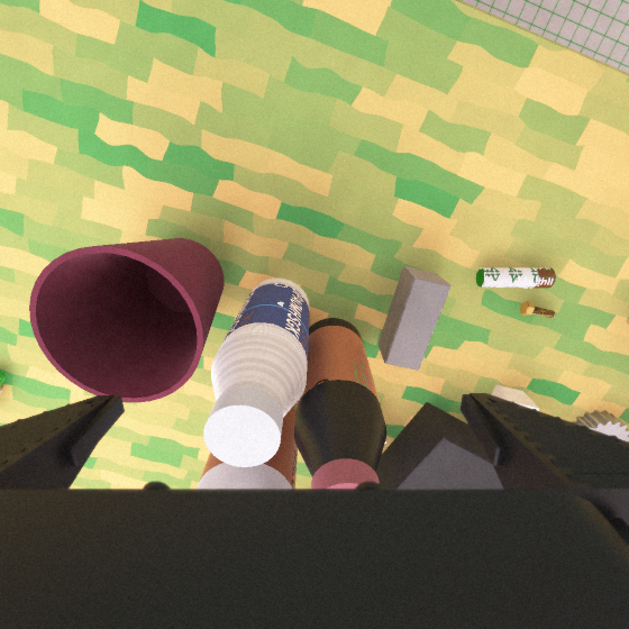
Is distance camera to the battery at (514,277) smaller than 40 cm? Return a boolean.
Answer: True
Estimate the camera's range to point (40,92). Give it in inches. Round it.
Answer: 9
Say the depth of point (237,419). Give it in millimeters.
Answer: 137
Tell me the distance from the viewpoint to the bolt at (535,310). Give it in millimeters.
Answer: 268
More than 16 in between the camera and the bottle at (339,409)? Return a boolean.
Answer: False
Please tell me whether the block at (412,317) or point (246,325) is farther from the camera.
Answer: block at (412,317)
